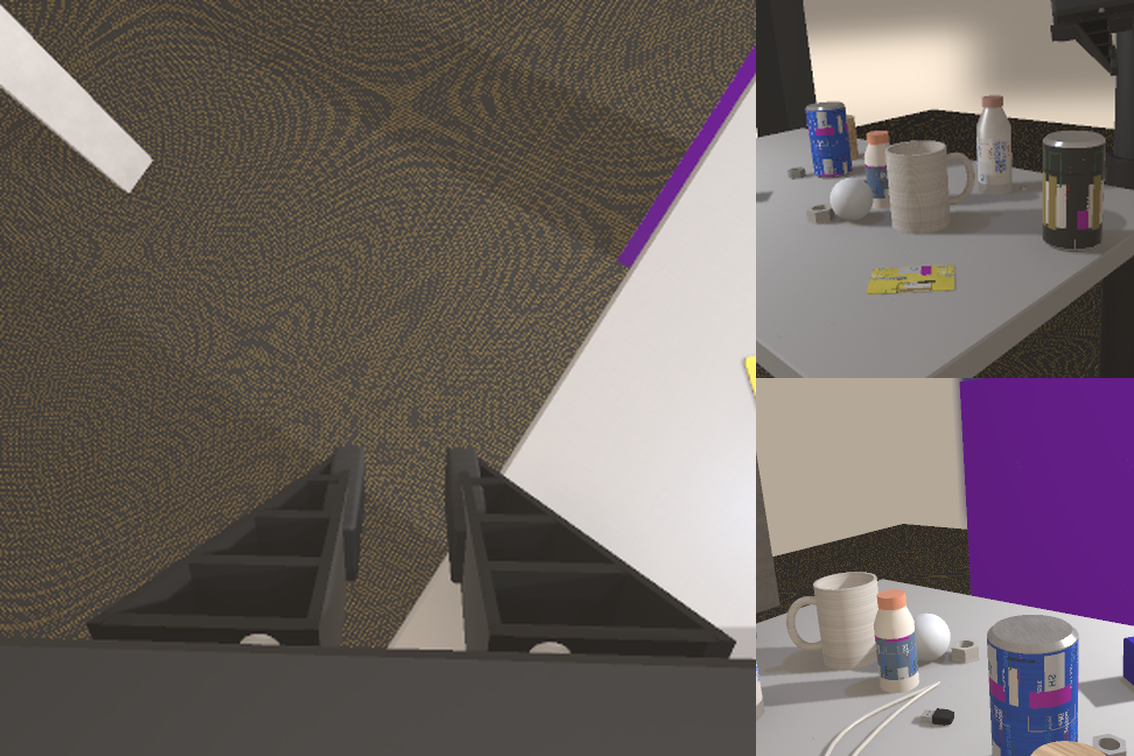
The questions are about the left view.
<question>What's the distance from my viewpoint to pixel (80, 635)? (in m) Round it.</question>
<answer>About 1.28 m.</answer>
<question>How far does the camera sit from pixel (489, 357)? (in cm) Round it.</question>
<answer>Approximately 125 cm.</answer>
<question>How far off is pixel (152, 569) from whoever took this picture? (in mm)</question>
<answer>Roughly 1282 mm.</answer>
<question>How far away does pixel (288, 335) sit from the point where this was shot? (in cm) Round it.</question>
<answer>The camera is 133 cm from pixel (288, 335).</answer>
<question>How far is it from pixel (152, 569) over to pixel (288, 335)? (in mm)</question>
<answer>It comes to 619 mm.</answer>
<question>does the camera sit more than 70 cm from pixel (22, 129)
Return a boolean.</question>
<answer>True</answer>
